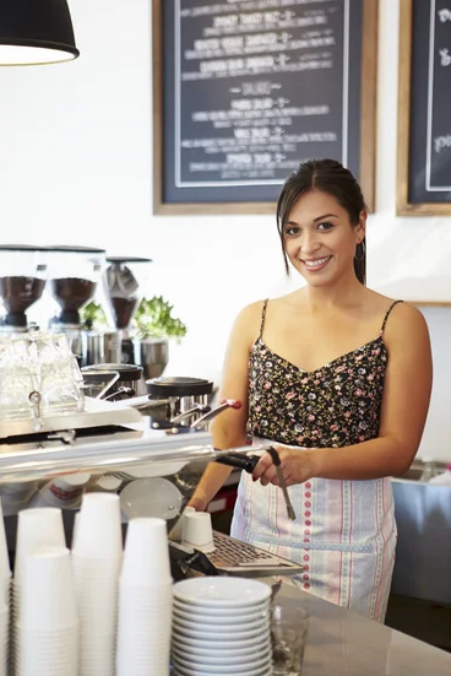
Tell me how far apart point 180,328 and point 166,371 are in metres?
0.25

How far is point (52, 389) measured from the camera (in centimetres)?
171

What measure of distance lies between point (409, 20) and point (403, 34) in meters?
0.05

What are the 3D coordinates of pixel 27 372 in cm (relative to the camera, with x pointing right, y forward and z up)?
(-33, 170, -6)

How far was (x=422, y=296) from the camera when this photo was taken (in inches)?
133

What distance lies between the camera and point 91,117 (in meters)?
4.01

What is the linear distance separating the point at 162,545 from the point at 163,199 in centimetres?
267

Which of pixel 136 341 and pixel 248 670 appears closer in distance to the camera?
pixel 248 670

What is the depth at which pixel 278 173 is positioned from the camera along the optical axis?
364 cm

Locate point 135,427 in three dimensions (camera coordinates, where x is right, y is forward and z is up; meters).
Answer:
(-0.15, 1.68, -0.15)

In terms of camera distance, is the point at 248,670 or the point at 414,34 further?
the point at 414,34

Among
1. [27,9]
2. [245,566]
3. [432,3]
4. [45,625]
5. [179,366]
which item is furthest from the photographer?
[179,366]

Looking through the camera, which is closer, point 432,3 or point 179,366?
point 432,3

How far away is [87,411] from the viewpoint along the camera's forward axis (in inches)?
66.7

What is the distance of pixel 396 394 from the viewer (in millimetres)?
2286

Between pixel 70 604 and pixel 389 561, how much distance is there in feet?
3.78

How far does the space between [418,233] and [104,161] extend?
130cm

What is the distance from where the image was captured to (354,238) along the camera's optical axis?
93.0 inches

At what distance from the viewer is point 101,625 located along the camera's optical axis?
1.36 m

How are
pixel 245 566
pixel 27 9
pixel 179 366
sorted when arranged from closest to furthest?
pixel 245 566, pixel 27 9, pixel 179 366

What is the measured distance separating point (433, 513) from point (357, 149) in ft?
4.03

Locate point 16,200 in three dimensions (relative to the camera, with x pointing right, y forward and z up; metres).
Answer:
(-0.86, 4.23, 0.56)

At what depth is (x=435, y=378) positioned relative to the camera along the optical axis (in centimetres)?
341
